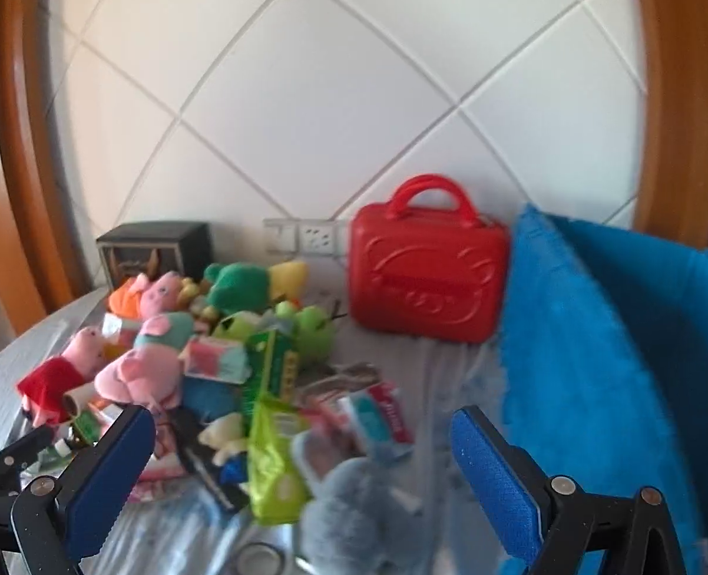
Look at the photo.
Range to the spot at (469, 548) in centimeters? Number only.
32.6

Could you figure out which of the dark box at (157, 251) and the grey furry toy at (357, 531) is farther away?
dark box

Taking the lime green packet at (275, 466) as the closer one, how much farther is the red toy suitcase at (428, 277) in centimeters? Number only.
27.0

Which object, the green plush at (240, 283) or the wall socket at (304, 236), has more distance to the camera?
wall socket

